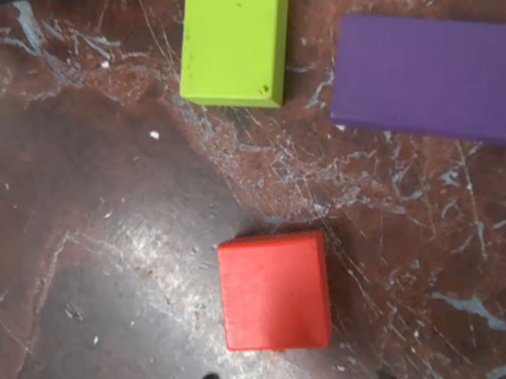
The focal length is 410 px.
the red cube z-depth: 5 inches
